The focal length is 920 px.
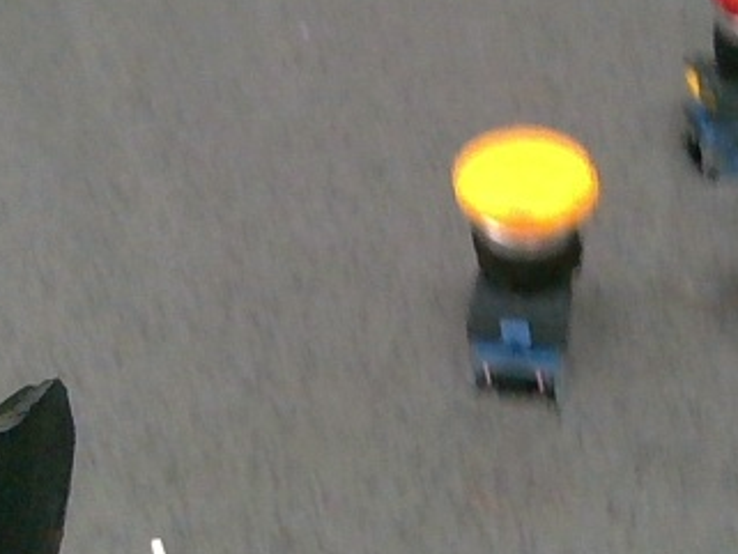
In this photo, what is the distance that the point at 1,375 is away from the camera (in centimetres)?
30.4

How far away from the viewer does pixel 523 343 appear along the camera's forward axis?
0.267 metres

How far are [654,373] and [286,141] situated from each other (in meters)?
0.186

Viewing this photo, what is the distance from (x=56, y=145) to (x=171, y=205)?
7.8 cm

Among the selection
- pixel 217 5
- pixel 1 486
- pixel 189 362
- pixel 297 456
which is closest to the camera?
pixel 1 486

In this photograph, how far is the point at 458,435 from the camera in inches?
10.79

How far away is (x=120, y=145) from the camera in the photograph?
400 mm

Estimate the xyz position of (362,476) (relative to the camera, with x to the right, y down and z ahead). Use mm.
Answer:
(-2, 56, 266)

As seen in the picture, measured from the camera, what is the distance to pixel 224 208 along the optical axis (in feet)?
1.189

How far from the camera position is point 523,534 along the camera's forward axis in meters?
0.249

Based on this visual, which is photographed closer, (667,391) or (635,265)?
(667,391)

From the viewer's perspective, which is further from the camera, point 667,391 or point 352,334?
point 352,334

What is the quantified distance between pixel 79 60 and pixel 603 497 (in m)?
0.342

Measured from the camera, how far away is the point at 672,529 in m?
0.247

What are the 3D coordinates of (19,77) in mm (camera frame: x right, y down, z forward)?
(-177, -101, 454)

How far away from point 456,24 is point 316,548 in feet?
0.976

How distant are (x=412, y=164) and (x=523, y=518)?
0.166m

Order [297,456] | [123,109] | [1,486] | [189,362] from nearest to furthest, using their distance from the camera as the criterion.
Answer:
[1,486]
[297,456]
[189,362]
[123,109]

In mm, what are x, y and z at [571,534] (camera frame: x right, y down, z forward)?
(53, 68, 248)

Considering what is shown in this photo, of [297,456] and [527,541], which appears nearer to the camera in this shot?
[527,541]

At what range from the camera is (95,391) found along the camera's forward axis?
29.6 centimetres

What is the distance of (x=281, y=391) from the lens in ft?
0.954

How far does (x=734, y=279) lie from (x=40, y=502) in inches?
10.73
